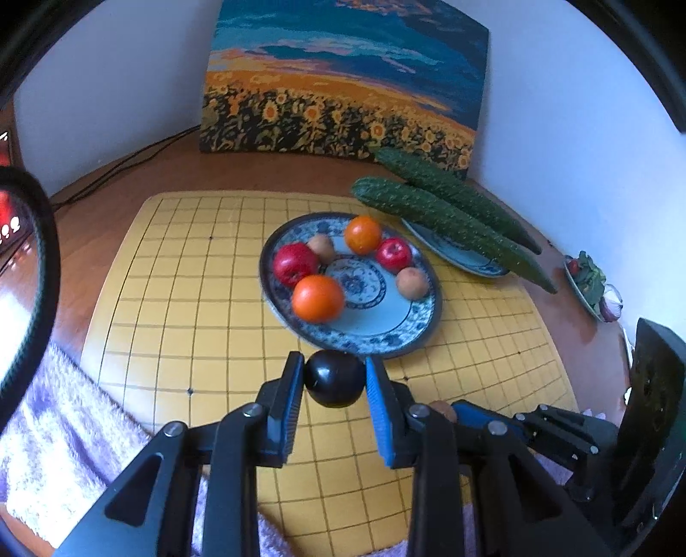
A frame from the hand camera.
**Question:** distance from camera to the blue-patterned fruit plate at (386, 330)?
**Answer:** The blue-patterned fruit plate at (386, 330) sits about 18.9 centimeters away.

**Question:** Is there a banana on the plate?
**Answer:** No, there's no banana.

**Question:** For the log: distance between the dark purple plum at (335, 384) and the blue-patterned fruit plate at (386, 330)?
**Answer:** approx 9.0 centimeters

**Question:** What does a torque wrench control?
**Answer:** How tightly a bolt is turned.

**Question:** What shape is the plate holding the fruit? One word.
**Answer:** Round

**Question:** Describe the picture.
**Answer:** A robot gripper holds a dark, shiny round object above a yellow grid board with a patterned plate of fruit, while cucumbers and a sunflower field painting are behind it.

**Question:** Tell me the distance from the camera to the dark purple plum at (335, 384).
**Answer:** I'd say 10.8 centimeters.

